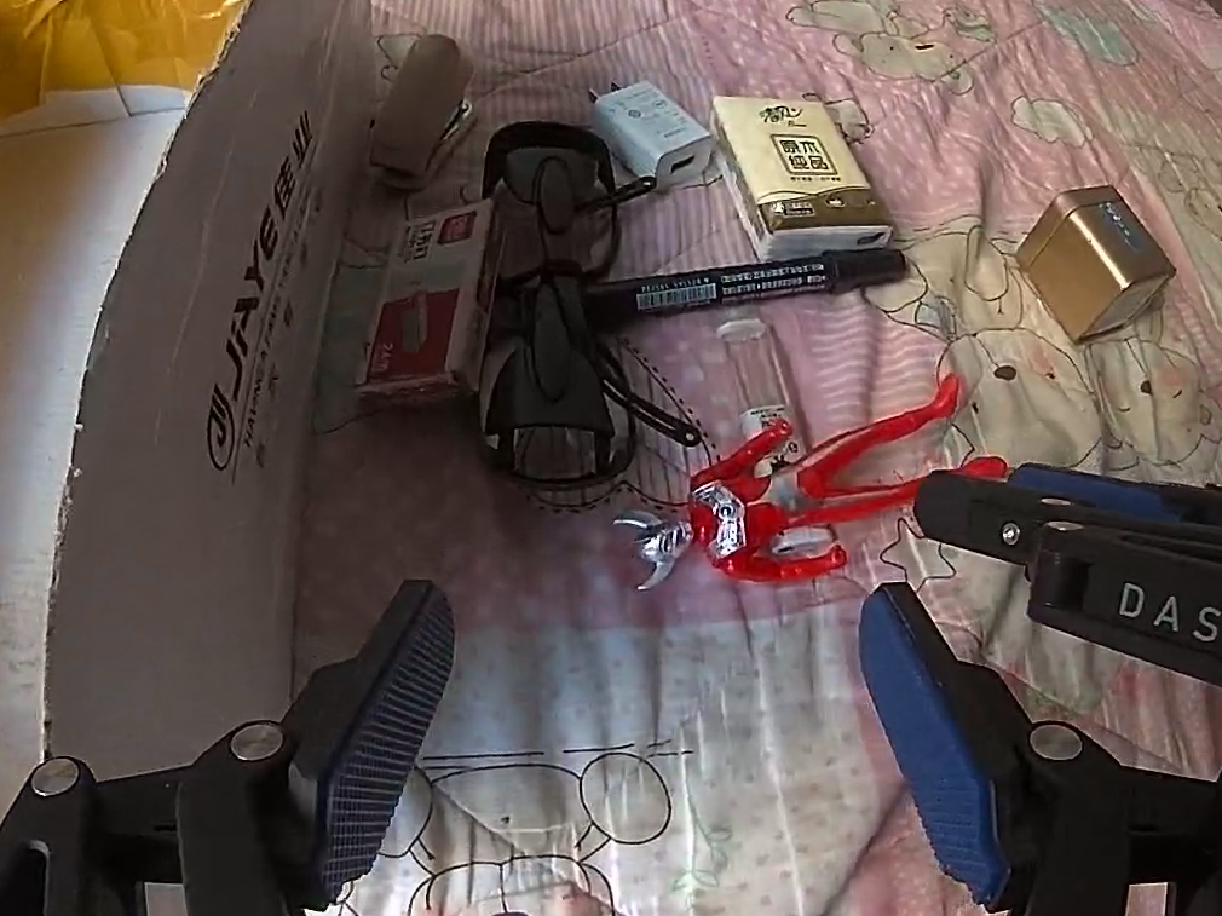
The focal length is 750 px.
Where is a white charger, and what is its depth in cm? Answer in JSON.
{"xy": [651, 130], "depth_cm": 28.3}
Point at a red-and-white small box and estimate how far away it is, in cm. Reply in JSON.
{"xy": [427, 305], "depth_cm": 22.7}
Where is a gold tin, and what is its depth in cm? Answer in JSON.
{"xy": [1099, 263], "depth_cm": 26.8}
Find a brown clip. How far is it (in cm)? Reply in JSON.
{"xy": [415, 111], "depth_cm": 25.8}
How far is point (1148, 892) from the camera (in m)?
0.180
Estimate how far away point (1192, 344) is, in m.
0.311
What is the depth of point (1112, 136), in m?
0.397
